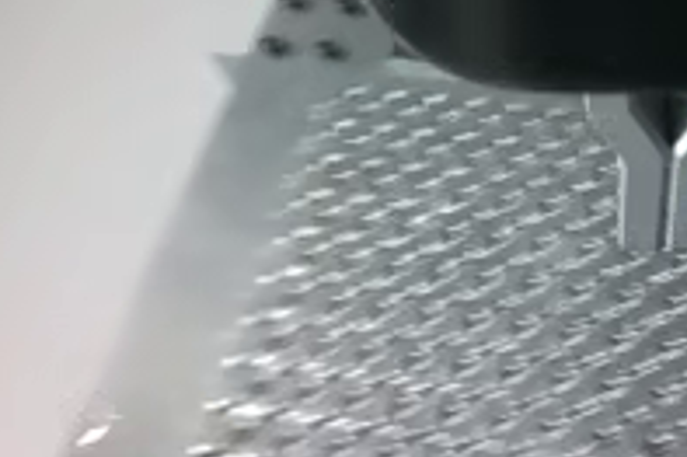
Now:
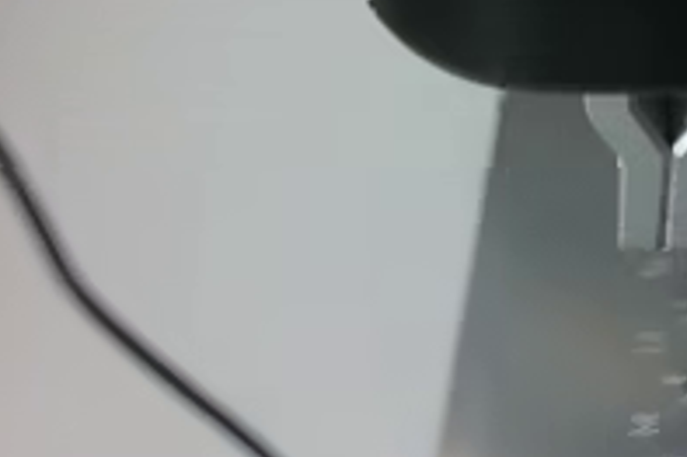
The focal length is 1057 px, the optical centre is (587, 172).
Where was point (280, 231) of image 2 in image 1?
out of view
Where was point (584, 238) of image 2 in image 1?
out of view
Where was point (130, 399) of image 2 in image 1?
out of view
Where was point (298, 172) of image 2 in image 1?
out of view
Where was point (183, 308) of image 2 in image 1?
out of view
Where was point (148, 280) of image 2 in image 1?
out of view
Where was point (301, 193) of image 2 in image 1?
out of view
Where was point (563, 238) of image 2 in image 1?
out of view
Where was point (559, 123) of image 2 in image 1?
out of view
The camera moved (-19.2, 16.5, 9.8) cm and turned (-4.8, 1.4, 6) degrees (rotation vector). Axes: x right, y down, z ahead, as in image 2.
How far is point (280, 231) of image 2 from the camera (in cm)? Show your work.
In image 1: out of view, so can't triangulate
Depth ≈ 29.4 cm
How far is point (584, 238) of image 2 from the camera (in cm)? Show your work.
In image 1: out of view, so can't triangulate
Depth ≈ 27.9 cm
